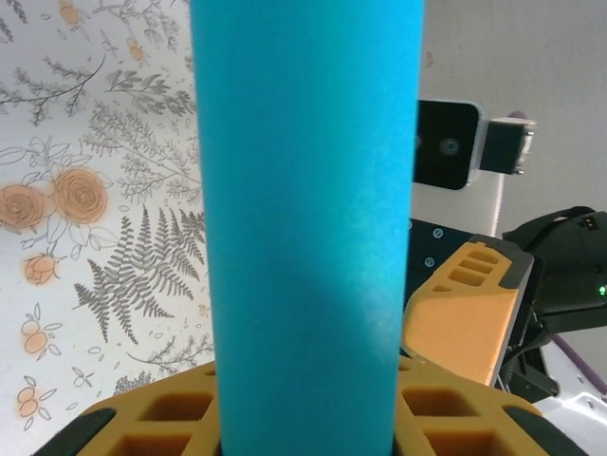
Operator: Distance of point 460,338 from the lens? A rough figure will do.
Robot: That's 0.11 m.
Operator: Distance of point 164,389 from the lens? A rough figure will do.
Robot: That's 0.07 m.
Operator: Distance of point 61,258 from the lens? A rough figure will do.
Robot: That's 0.24 m.
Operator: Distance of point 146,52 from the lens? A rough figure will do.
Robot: That's 0.33 m.
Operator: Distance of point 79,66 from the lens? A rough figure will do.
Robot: That's 0.27 m.
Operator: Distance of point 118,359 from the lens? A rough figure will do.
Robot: That's 0.28 m.
